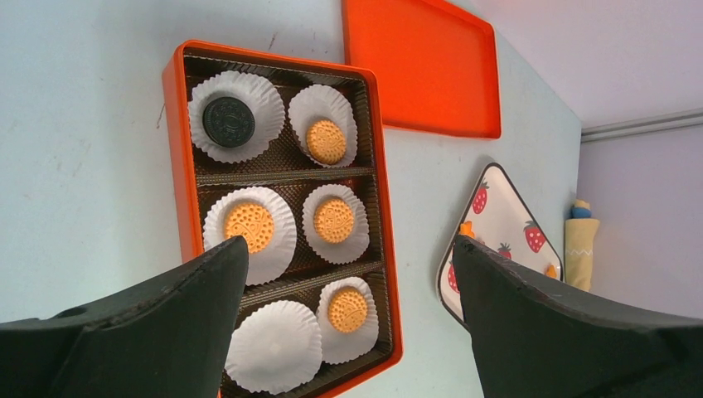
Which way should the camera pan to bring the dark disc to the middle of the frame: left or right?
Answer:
left
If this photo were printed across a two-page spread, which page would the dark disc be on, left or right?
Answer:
left
